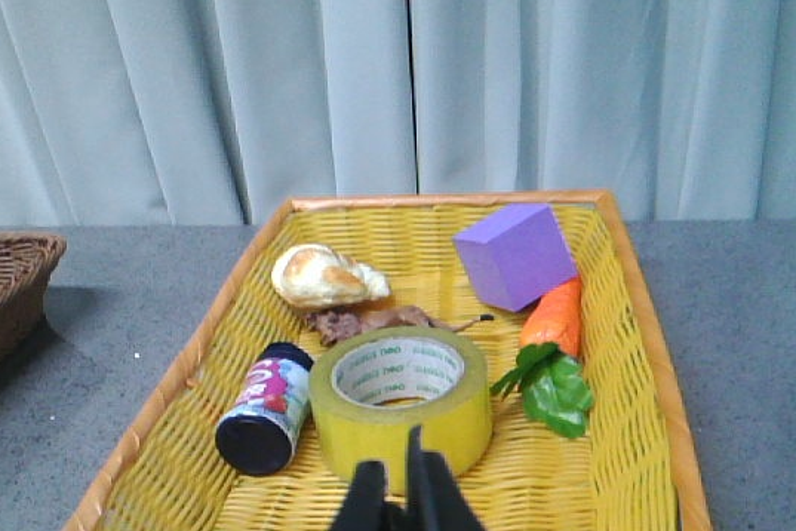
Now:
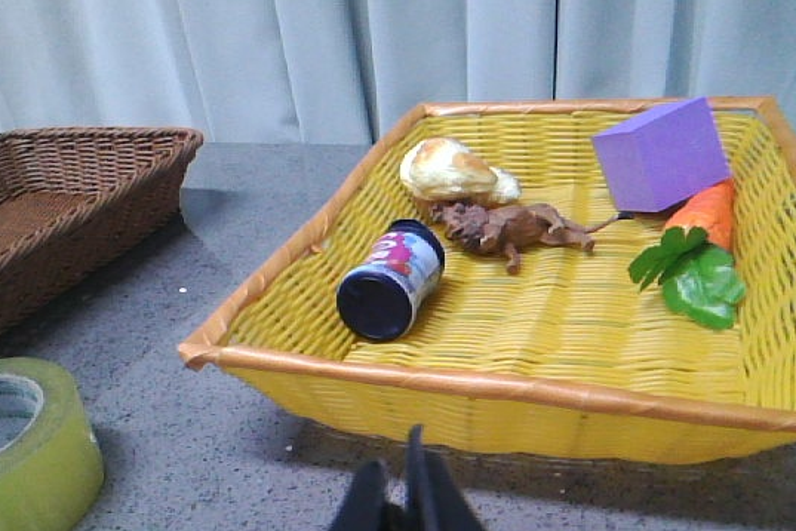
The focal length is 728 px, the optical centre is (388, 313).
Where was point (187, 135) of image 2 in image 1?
[48, 242]
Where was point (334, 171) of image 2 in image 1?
[207, 258]
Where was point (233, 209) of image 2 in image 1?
[103, 311]
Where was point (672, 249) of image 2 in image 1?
[527, 363]
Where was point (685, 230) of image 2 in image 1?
[538, 345]
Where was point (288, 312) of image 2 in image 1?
[166, 465]
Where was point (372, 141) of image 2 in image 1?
[244, 225]
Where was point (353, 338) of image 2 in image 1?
[235, 474]
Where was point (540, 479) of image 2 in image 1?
out of view
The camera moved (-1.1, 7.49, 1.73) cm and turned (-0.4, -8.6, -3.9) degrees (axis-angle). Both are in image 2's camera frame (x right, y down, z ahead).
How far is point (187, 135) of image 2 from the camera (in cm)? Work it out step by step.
Match in image 1: (48, 242)
Lens distortion: small
Corrected for the turn = (48, 242) rotated by (0.4, 8.6, 3.9) degrees = (178, 223)
Shift in y = 223 - 135 = 88 px
Pixels from centre = 223 - 313 = -90 px
Depth = (focal length × move down - pixels from centre × move ahead) / shift = (728 × 7.49 - (-90) × 1.73) / 88 = (5452.72 - (-155.7)) / 88 = 5608.42 / 88 = 63.7 cm
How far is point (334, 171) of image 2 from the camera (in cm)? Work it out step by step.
Match in image 1: (207, 258)
Lens distortion: small
Corrected for the turn = (207, 258) rotated by (0.4, 8.6, 3.9) degrees = (324, 246)
Shift in y = 246 - 171 = 75 px
Pixels from centre = 246 - 313 = -67 px
Depth = (focal length × move down - pixels from centre × move ahead) / shift = (728 × 7.49 - (-67) × 1.73) / 75 = (5452.72 - (-115.91)) / 75 = 5568.63 / 75 = 74.2 cm
